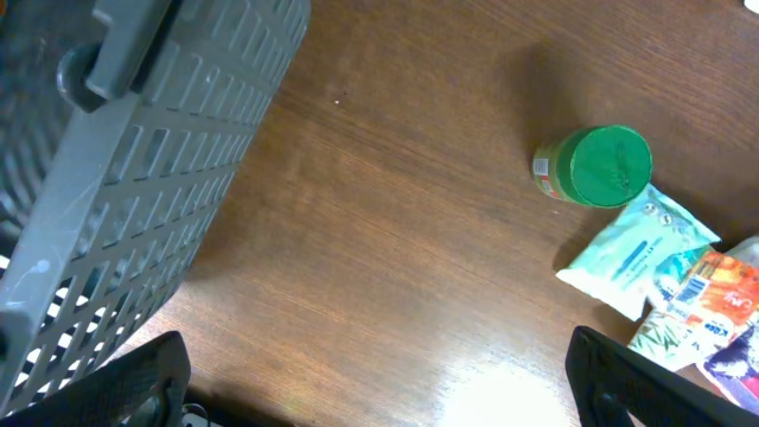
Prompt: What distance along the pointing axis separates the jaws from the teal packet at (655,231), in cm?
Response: 23.4 centimetres from the fingertips.

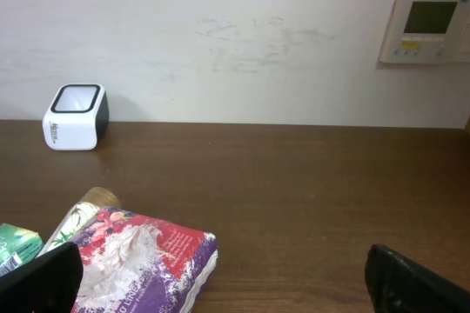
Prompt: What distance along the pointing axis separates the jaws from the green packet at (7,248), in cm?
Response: 13.6 centimetres from the fingertips.

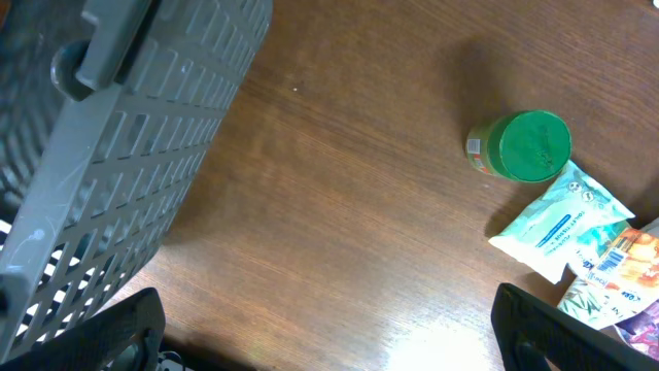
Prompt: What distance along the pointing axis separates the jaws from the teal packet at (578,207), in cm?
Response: 22.9 centimetres from the fingertips.

